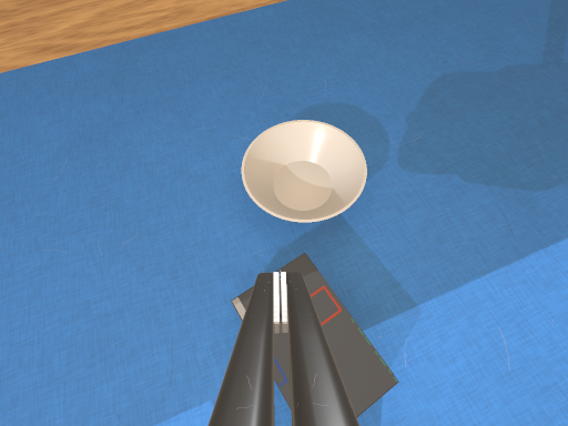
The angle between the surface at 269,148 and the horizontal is 52 deg.
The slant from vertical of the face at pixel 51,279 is 90 deg.
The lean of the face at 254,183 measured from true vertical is 37 deg.
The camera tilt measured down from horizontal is 63 deg.
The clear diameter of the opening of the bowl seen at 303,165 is 10.9 centimetres.
